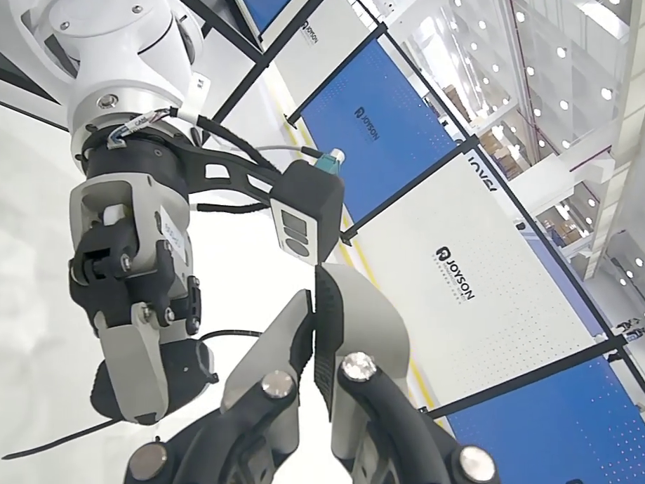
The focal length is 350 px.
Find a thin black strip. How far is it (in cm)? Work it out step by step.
Location: (378, 32)
Opposite edges: (289, 124), (385, 23)
Span in the image = √((385 − 289)² + (124 − 23)²) = 139 px
True span ≈ 66.8 cm
Depth = focal length × true span / span in the image = 350 × 66.8 / 139 = 168.2 cm
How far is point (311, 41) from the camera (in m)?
1.79
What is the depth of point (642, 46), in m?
2.33
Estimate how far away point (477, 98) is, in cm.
403.0
